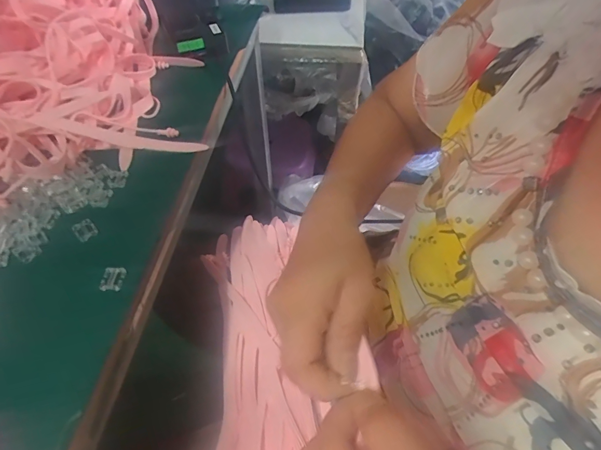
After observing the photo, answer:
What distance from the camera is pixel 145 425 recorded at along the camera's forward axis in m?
0.505

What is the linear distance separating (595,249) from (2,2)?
1.880 feet

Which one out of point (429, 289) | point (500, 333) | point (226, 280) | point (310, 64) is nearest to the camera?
point (500, 333)

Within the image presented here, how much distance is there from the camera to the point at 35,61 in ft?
1.324

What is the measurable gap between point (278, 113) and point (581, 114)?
674 millimetres

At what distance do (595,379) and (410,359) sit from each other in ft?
0.394

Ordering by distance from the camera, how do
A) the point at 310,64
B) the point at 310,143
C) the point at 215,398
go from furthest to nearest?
the point at 310,143 → the point at 310,64 → the point at 215,398

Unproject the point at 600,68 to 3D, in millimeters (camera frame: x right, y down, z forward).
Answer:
(130, -68, 160)

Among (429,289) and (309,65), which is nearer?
(429,289)

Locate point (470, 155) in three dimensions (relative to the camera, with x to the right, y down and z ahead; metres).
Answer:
(0.105, -0.043, 0.227)

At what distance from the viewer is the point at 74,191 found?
1.123ft

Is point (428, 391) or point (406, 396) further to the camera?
point (406, 396)

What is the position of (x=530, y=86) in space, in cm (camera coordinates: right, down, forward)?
(11.8, -7.1, 18.9)

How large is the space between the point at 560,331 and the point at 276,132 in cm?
85.4

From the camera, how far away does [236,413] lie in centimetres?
37.1

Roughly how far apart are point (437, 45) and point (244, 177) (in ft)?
2.608

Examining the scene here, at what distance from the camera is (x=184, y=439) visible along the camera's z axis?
36.8 cm

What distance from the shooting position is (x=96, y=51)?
44.2cm

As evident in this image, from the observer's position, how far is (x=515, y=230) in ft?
0.639

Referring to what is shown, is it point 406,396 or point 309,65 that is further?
point 309,65

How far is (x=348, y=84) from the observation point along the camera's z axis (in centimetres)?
71.5

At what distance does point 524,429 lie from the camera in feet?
0.613

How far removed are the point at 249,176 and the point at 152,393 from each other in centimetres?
64.6
